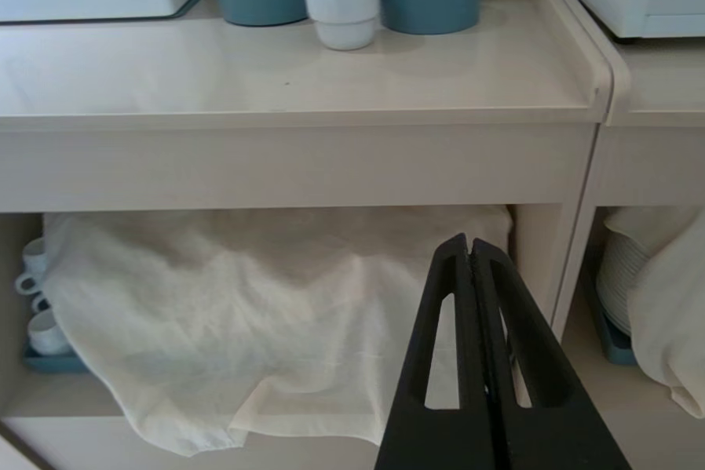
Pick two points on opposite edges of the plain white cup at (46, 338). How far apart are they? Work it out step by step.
Actual size ≈ 7.1 cm
Edge pixels: (34, 315), (55, 355)
Size in pixels = √((55 − 34)² + (355 − 315)²) = 45 px
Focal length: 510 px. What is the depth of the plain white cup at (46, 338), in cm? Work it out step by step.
Distance = focal length × actual size / size in pixels = 510 × 7.1 / 45 = 80.5 cm
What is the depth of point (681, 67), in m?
0.491
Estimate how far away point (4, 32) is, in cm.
58.8
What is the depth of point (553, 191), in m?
0.498
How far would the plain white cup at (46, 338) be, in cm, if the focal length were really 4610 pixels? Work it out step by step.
Distance = focal length × actual size / size in pixels = 4610 × 7.1 / 45 = 727.4 cm
